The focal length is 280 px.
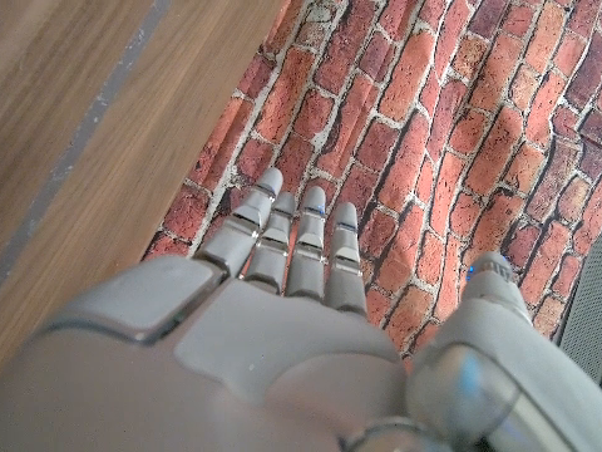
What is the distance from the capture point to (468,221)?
0.610 m

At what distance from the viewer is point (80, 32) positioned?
0.226m

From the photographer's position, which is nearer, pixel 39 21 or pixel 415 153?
pixel 39 21

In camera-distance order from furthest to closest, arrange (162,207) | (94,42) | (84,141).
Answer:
(162,207), (84,141), (94,42)

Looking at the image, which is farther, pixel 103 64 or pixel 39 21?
pixel 103 64

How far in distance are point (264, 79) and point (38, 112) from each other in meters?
0.426

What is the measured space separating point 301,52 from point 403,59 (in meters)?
0.205

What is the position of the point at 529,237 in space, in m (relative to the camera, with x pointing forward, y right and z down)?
(0.574, 0.516, 0.025)

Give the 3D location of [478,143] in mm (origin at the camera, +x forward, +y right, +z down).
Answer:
(597, 404, -172)

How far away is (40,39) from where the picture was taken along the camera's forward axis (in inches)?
8.06

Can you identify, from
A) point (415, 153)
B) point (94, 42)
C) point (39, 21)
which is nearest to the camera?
point (39, 21)

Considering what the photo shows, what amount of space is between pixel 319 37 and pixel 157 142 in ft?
1.234

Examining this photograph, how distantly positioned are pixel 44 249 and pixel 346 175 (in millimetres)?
441

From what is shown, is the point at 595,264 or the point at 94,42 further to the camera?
the point at 595,264

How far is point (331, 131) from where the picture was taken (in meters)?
0.554

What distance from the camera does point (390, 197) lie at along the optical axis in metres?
0.543

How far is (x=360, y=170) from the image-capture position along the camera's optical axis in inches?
21.63

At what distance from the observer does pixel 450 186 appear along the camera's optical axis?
611mm

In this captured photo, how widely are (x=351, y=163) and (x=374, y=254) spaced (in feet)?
0.576

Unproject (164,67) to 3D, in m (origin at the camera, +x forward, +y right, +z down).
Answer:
(0.333, -0.148, -0.162)

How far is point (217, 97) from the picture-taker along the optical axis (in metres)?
0.502

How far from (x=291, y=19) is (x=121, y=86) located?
430 mm

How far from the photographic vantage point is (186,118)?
1.415ft
